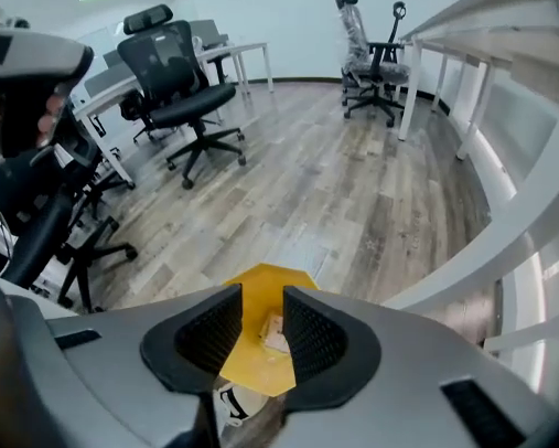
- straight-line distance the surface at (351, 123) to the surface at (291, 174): 85.9 cm
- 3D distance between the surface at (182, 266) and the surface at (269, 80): 274.6 cm
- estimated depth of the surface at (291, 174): 91.4 cm
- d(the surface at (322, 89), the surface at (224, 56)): 189.4 cm
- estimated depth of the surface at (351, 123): 123.3 cm
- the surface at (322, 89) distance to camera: 195.7 cm
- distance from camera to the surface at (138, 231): 79.1 cm
